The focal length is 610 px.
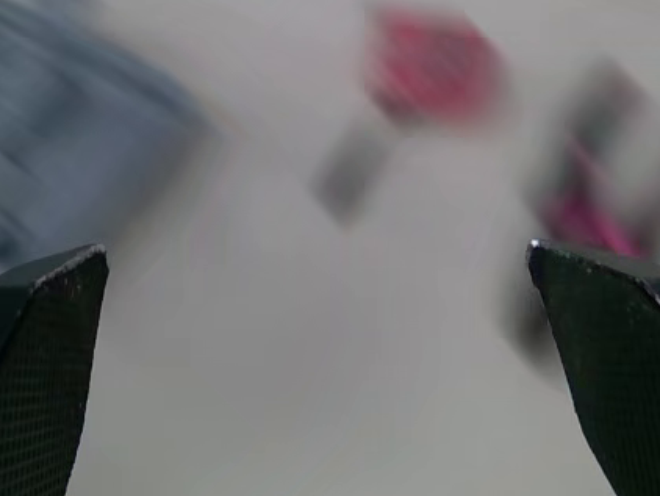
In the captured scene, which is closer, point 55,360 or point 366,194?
point 55,360

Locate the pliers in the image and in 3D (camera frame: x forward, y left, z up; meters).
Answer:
(581,163), at (0.279, -0.109, 0.037)

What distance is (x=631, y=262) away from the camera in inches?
3.48

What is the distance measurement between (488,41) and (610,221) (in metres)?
0.11

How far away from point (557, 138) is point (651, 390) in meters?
0.23

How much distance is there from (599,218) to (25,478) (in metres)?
0.25

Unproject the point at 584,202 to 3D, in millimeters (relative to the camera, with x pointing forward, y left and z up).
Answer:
(269, -106, 19)

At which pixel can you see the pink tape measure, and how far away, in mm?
(434, 66), 303 mm

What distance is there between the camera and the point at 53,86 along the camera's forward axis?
27.4 centimetres

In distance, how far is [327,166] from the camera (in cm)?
27.3

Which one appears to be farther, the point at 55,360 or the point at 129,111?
the point at 129,111

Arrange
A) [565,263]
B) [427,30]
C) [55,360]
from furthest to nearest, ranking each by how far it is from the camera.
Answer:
[427,30] > [565,263] > [55,360]

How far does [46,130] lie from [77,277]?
0.21m

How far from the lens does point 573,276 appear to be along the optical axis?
96 millimetres

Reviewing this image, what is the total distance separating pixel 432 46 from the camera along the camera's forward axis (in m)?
0.31

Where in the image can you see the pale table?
(280, 465)

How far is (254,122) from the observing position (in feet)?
0.92

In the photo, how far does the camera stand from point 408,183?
0.889 ft

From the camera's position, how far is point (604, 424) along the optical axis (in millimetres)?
88

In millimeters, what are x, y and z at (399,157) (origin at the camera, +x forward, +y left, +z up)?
(277, -30, 41)
